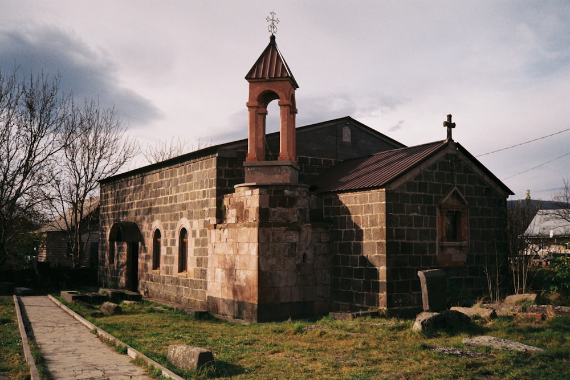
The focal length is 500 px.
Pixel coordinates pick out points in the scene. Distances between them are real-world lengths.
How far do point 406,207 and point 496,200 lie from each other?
4.02 metres

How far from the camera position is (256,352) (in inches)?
343

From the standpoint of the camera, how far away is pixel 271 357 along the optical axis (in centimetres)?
838

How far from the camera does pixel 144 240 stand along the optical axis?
1888 centimetres

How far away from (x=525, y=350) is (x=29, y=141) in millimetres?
22045

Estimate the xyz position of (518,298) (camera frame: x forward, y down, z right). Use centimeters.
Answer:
(1252, 271, 584)

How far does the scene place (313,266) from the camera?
13203mm

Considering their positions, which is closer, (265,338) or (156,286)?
(265,338)

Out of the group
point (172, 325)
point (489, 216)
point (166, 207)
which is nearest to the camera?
point (172, 325)

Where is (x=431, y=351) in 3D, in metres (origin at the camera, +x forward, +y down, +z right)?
(8.27, 2.68, 2.43)

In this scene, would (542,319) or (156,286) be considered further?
(156,286)

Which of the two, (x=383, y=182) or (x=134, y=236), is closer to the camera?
(x=383, y=182)

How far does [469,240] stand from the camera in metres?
14.0

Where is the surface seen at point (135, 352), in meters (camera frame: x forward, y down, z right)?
(8.27, 2.69, -2.47)

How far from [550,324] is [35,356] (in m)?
9.66

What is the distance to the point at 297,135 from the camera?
15.9 m

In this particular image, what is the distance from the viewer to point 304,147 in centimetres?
1603

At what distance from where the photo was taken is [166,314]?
13.8m

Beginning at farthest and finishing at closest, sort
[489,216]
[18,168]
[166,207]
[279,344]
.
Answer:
[18,168]
[166,207]
[489,216]
[279,344]

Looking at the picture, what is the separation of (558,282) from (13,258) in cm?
2764

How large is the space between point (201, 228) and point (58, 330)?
16.7ft

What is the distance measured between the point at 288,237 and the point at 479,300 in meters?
5.48

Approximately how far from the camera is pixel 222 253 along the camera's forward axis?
1358 cm
